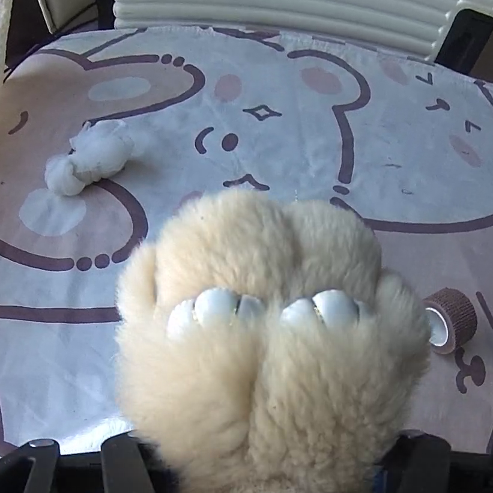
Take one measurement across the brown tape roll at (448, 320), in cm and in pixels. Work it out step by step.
Actual size ≈ 4.5 cm
Edge pixels: (446, 287), (456, 350)
Size in pixels = √((456 − 446)² + (350 − 287)²) = 64 px
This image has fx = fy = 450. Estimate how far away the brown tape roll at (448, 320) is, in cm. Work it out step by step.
Depth = focal length × actual size ÷ size in pixels = 450 × 4.5 ÷ 64 = 31.6 cm
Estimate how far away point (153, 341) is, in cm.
10.4
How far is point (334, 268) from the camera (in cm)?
12.2
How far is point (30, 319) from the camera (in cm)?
29.4
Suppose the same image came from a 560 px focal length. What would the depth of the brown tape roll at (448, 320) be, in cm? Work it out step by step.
Depth = focal length × actual size ÷ size in pixels = 560 × 4.5 ÷ 64 = 39.4 cm
